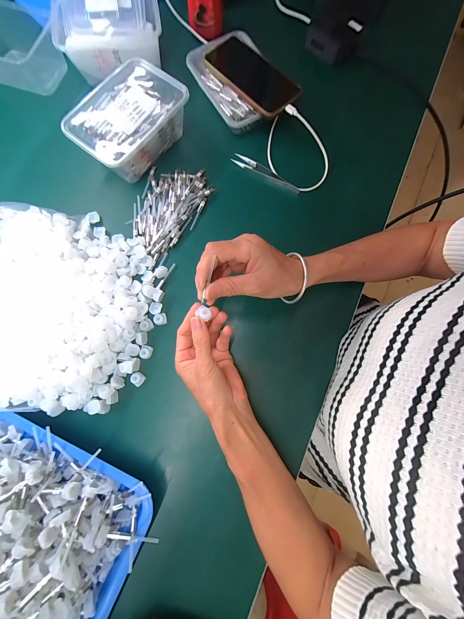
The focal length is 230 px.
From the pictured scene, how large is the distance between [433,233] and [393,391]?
0.739ft

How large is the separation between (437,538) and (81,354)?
37.7cm

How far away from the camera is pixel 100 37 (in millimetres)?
375

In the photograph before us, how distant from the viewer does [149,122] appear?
0.342 metres

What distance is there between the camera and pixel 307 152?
387 mm

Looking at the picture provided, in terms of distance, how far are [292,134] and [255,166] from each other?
0.081 meters

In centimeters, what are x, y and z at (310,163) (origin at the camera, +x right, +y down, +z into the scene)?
(13.1, -24.6, 38.8)

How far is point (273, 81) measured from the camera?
1.306 ft

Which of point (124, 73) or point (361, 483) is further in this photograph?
point (124, 73)

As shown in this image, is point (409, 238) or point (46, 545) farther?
point (409, 238)

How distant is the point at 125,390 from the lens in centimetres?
32.5

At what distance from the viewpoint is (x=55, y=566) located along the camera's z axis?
224 mm

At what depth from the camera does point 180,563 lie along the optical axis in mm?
293

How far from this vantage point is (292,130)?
0.383m

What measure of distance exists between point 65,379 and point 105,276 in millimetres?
143

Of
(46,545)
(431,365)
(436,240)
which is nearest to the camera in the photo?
(431,365)

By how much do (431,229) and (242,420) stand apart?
0.343m

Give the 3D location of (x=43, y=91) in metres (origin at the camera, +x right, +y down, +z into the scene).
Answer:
(-0.353, -0.409, 0.433)

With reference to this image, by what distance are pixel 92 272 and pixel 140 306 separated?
0.272 ft

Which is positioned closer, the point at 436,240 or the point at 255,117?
the point at 436,240

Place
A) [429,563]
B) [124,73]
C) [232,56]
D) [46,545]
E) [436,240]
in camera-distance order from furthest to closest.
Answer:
[232,56] > [124,73] > [436,240] > [46,545] > [429,563]

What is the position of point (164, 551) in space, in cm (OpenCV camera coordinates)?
(-8.6, 30.9, 29.5)

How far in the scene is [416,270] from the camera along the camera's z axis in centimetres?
31.9
